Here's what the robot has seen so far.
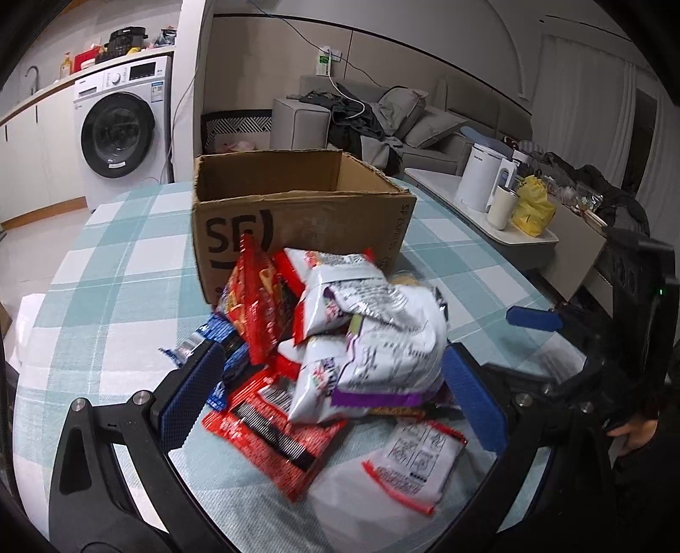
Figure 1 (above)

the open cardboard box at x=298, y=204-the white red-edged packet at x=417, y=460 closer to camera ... the white red-edged packet
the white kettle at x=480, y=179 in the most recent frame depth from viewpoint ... 76cm
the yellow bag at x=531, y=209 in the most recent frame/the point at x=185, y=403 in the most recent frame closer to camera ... the point at x=185, y=403 in the most recent frame
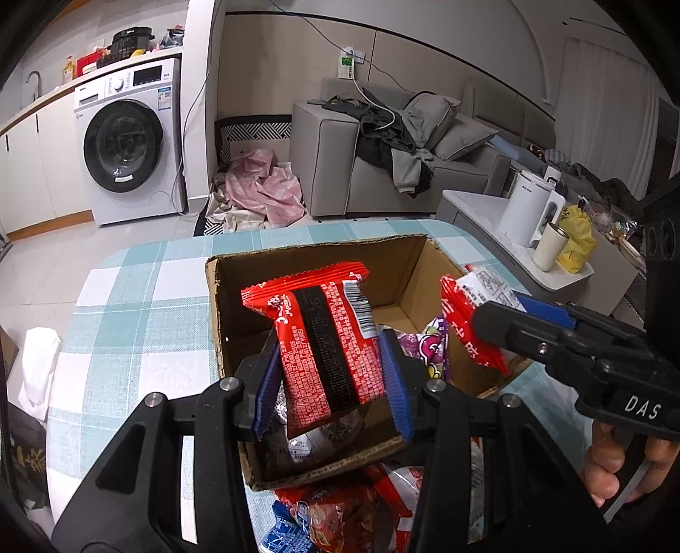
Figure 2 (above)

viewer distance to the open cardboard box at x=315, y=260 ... 21cm
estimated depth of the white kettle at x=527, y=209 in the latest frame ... 64cm
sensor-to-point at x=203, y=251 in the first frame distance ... 18cm
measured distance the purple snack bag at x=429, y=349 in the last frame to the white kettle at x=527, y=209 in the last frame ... 73cm
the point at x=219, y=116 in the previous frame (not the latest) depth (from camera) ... 151cm
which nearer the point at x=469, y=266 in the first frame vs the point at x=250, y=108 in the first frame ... the point at x=469, y=266 in the first frame
